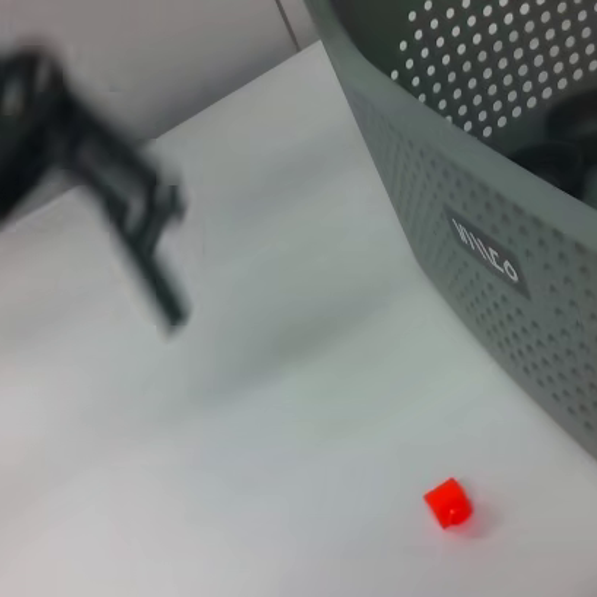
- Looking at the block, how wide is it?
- About 0.6 in
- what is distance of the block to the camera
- About 14.4 in
